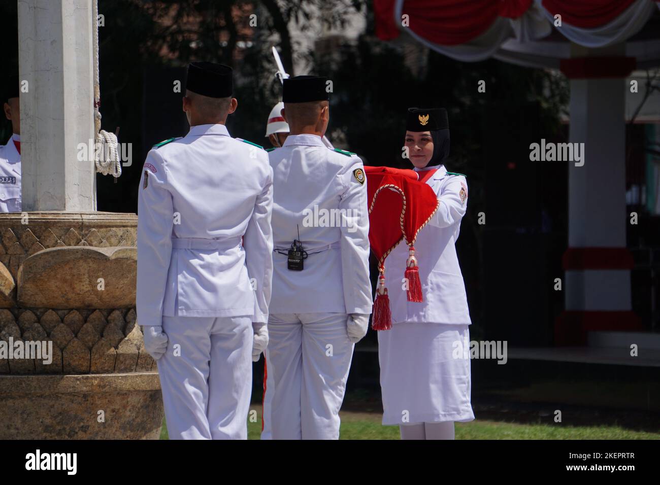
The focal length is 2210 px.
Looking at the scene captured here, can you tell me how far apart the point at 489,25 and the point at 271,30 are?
692 cm

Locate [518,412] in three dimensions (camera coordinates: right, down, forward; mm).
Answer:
(1414, 1280, 16578)

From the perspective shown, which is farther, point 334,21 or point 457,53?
point 334,21

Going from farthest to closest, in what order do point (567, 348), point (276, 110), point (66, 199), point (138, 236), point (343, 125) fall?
point (343, 125) > point (567, 348) > point (276, 110) > point (66, 199) > point (138, 236)

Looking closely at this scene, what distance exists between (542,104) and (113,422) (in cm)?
1724

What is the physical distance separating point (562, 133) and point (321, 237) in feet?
58.4

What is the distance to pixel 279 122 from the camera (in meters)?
12.8

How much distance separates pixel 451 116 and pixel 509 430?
11264 mm

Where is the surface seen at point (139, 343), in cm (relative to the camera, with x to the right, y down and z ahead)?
(-86, 45, 993)

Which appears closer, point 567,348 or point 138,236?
point 138,236

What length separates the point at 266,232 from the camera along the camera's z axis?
8.63 metres

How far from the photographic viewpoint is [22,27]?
10.2 metres

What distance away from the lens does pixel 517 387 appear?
17.7 metres

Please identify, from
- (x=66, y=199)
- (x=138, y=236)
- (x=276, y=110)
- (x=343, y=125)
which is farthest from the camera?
(x=343, y=125)

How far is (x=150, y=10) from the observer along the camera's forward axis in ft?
79.8

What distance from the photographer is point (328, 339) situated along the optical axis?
359 inches

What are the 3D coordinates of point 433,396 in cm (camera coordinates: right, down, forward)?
(48, 72, 1030)

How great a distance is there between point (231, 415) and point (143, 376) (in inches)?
59.4

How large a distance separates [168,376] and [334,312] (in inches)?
43.1

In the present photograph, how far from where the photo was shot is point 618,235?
20.4 meters

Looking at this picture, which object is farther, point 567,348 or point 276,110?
point 567,348

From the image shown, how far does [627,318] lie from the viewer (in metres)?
20.1

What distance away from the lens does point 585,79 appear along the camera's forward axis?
2030cm
